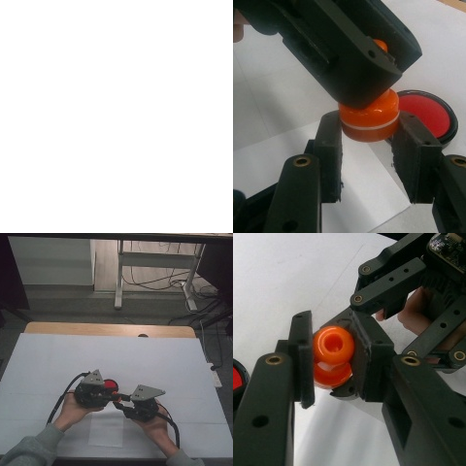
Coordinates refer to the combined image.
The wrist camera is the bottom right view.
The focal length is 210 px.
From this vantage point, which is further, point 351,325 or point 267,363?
point 351,325

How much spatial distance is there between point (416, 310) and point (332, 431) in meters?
0.126

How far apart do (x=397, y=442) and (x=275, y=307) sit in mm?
211

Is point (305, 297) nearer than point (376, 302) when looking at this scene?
No

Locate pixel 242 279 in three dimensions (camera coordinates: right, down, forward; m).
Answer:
(-0.137, -0.090, 0.251)

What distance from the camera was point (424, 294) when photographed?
186mm

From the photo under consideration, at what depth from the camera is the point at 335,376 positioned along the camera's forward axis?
10.4cm

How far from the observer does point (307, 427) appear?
174 millimetres

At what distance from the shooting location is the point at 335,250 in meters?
0.346

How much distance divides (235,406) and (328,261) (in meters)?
0.297

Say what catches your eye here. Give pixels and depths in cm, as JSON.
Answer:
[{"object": "orange stamp", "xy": [332, 355], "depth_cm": 9.9}]

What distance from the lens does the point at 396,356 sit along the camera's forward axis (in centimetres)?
8.1

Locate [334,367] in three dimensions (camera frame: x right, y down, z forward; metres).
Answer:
(-0.008, 0.009, 0.103)

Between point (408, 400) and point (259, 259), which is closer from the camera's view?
point (408, 400)

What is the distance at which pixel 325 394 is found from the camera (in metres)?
0.196

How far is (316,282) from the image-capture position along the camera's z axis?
285 mm

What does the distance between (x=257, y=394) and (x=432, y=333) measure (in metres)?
0.096

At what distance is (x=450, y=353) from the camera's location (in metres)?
0.117
